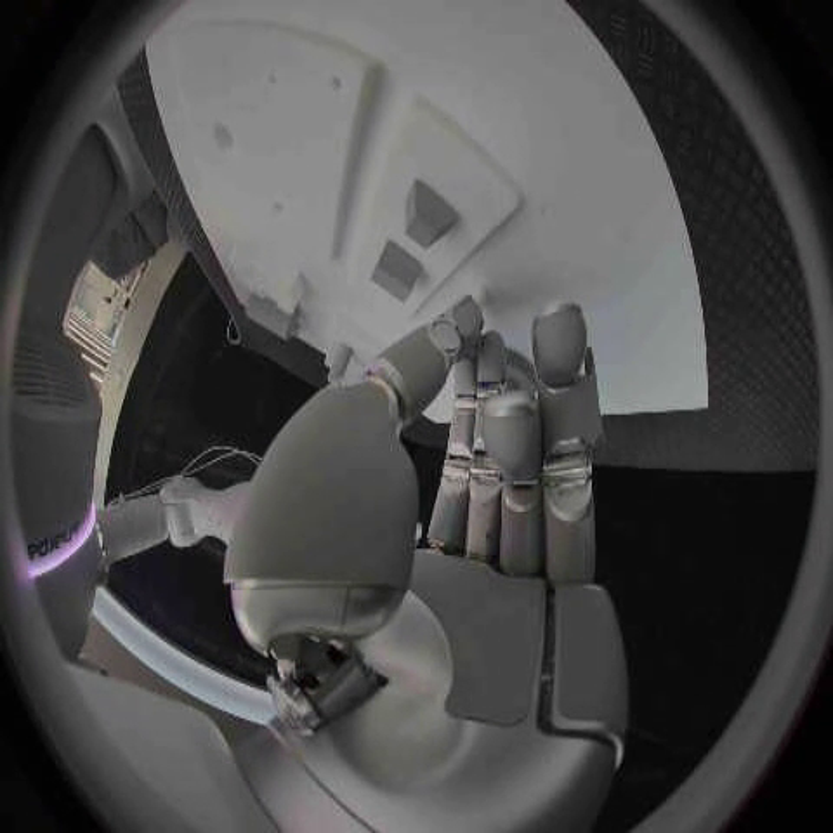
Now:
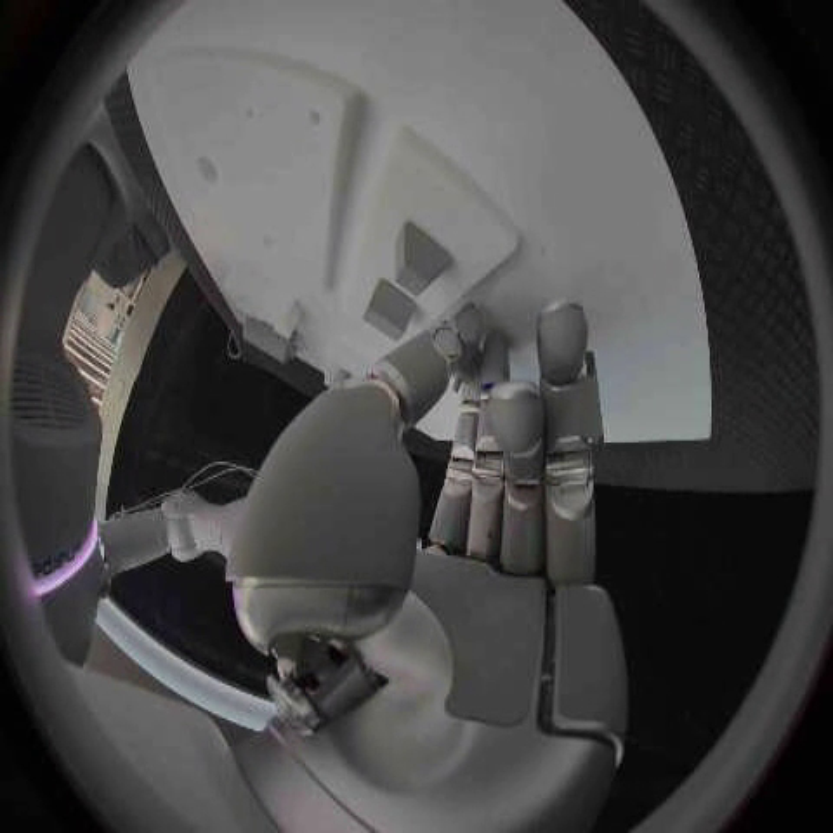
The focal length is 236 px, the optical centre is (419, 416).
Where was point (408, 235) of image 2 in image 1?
[418, 192]
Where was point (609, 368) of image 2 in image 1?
[607, 331]
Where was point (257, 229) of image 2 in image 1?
[267, 197]
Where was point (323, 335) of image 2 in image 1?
[326, 310]
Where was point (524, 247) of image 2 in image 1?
[525, 207]
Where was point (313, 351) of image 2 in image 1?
[315, 328]
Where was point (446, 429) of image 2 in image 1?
[446, 412]
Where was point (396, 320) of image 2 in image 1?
[403, 278]
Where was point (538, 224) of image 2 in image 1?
[538, 185]
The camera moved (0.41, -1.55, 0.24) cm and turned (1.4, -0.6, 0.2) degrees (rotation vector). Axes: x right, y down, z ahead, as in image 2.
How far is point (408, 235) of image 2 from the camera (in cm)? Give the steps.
Match in image 1: (418, 192)
Lens distortion: too large to triangulate
Estimated depth ≈ 7.6 cm
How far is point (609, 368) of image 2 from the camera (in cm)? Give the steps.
Match in image 1: (607, 331)
Lens distortion: too large to triangulate
Estimated depth ≈ 10.2 cm
